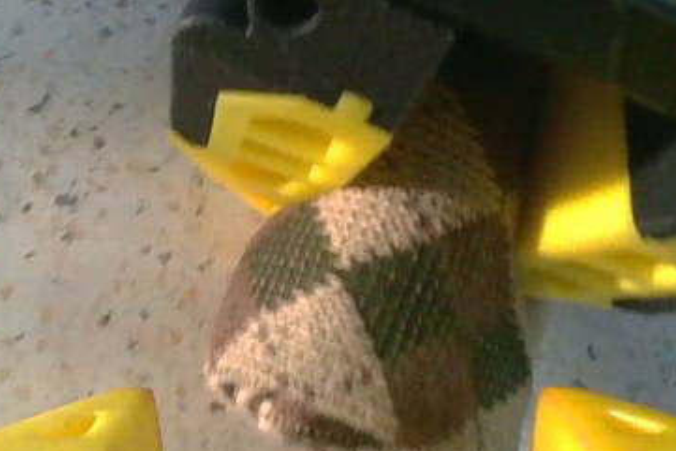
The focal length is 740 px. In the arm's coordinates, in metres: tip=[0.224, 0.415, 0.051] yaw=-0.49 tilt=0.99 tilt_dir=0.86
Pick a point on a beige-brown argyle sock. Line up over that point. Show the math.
Beige-brown argyle sock: at (371, 328)
Where the gripper would land: (344, 428)
Gap right in the image ≈ 0.002 m
Gap up in the image ≈ 0.011 m
Image right, in the arm's axes = (cos(yaw), sin(yaw)) = (cos(-0.49), sin(-0.49)) = (0.882, -0.471)
Image up, in the arm's axes = (-sin(yaw), cos(yaw)) = (0.471, 0.882)
Move = gap right × image right + gap up × image up = 0.002 × (0.882, -0.471) + 0.011 × (0.471, 0.882) = (0.007, 0.009) m
New position = tip + move = (0.224, 0.415) + (0.007, 0.009) = (0.231, 0.424) m
Length of the move = √(0.007² + 0.009²) = 0.011 m
Lined up before the move (within 0.02 m)? 0.011 < 0.02, so yes
